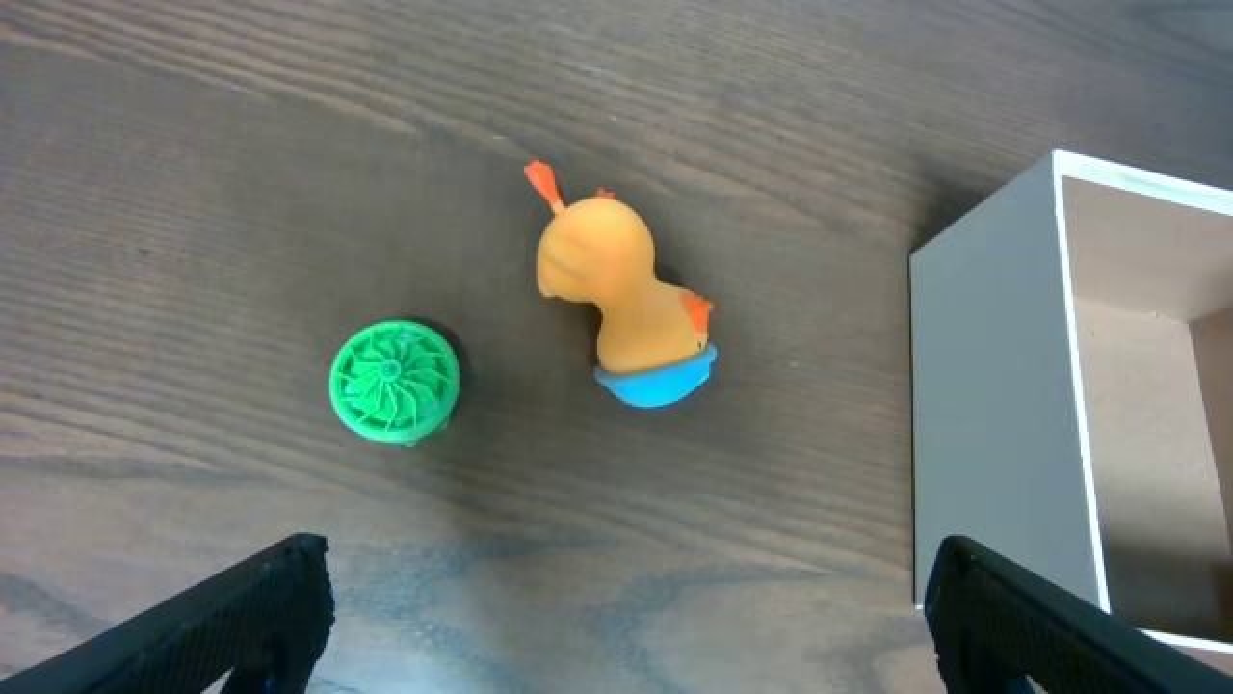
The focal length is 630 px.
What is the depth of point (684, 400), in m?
0.303
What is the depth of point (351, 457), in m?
0.269
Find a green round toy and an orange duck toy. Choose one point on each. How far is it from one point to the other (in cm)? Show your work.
Green round toy: pixel (395, 378), depth ≈ 25.4 cm
Orange duck toy: pixel (598, 247), depth ≈ 26.7 cm
Difference in the image plane ≈ 9.8 cm
Depth difference = 26.7 - 25.4 = 1.3 cm
Total distance = √(difference in the image plane² + depth difference²) = √(9.8² + 1.3²) = 9.9 cm
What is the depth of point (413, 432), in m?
0.254
